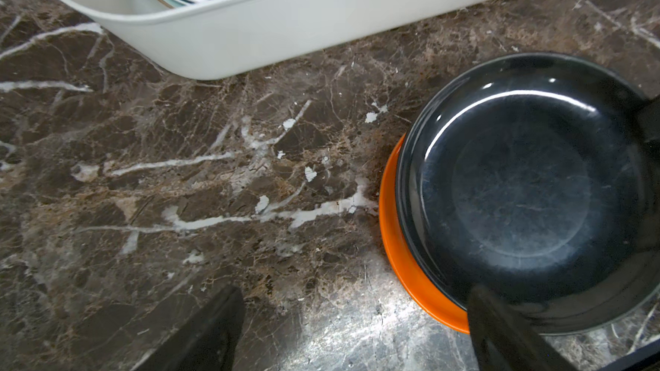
- Please say distance from gripper finger tip until the orange plate at [430, 298]. Use centimetres. Number only.
= 9.4
